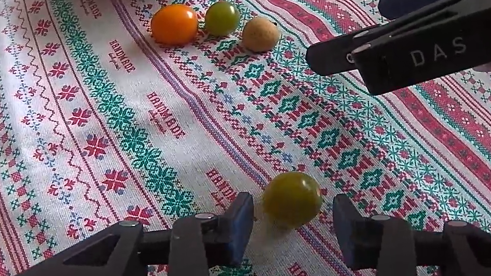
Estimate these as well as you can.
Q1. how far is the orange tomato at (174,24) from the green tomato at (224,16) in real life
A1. 0.037 m

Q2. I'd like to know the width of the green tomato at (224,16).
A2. 0.026 m

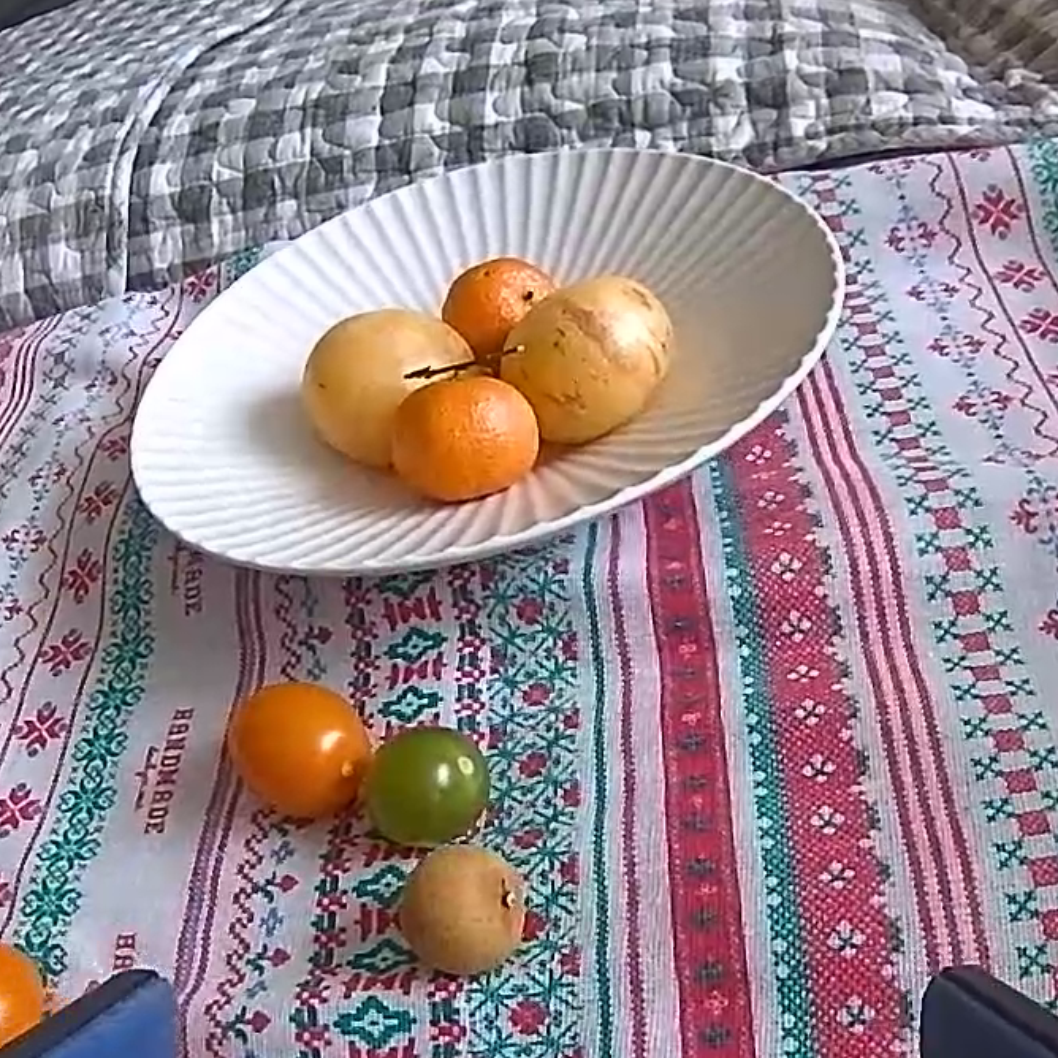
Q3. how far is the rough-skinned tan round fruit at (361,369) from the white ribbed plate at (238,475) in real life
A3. 0.047 m

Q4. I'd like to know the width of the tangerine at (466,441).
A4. 0.039 m

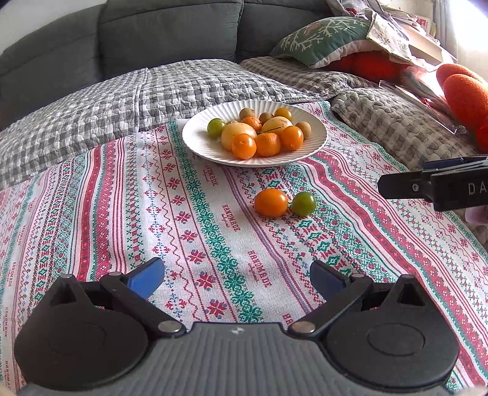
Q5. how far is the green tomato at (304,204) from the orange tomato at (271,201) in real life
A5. 0.035 m

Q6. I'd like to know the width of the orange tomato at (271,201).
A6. 0.035 m

